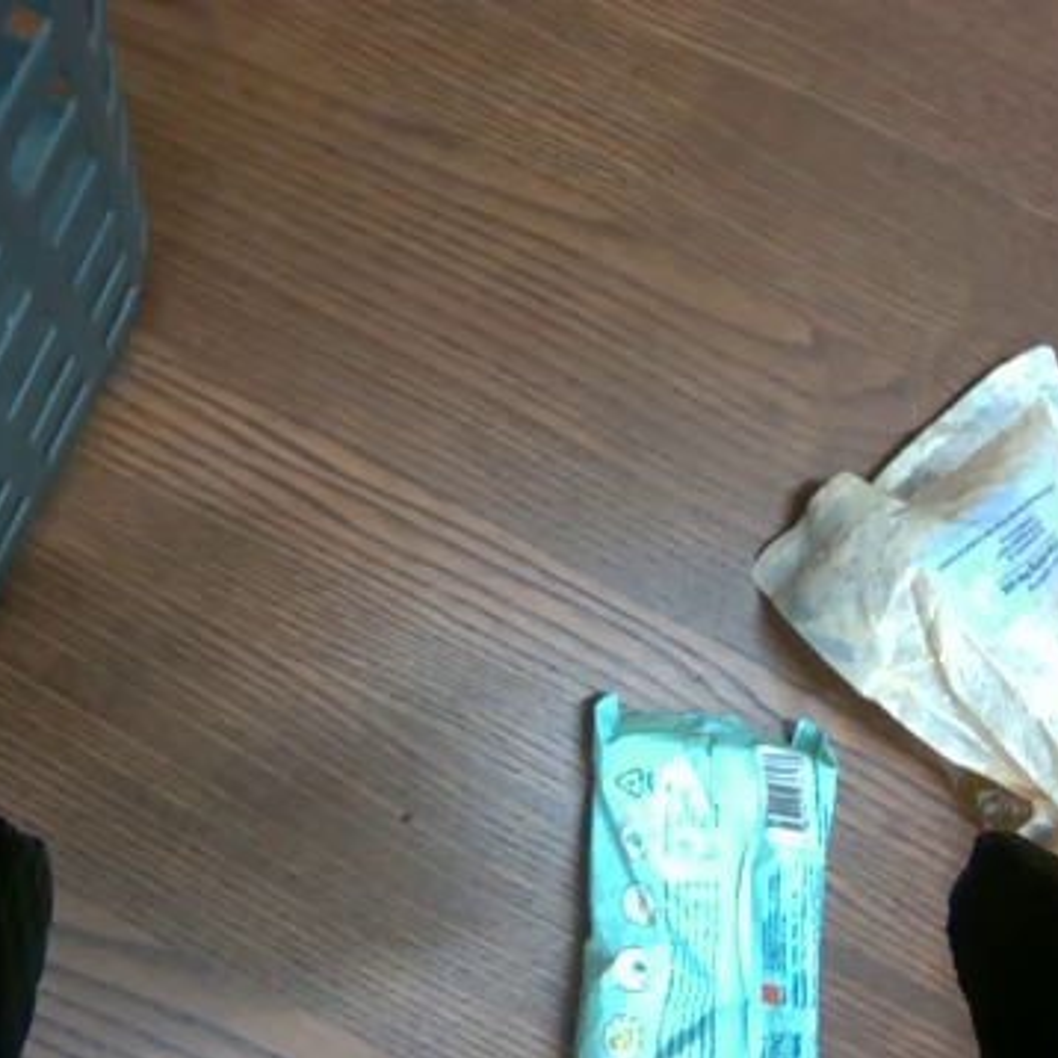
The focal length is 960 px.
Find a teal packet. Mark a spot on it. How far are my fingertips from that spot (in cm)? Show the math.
Where the fingertips would meet: at (479, 874), depth: about 9.5 cm
Teal packet: at (710, 817), depth: about 29.5 cm
Forward = object depth - fingertip depth = 29.5 - 9.5 = 20.0 cm
Right of the fingertips: about 6.9 cm
Down from the fingertips: about 5.3 cm
Distance = sqrt(forward^2 + right^2 + down^2) = sqrt(20.0^2 + 6.9^2 + 5.3^2) = 21.8 cm
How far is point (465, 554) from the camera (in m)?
0.32
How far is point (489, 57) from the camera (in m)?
0.36
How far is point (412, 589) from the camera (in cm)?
32.0
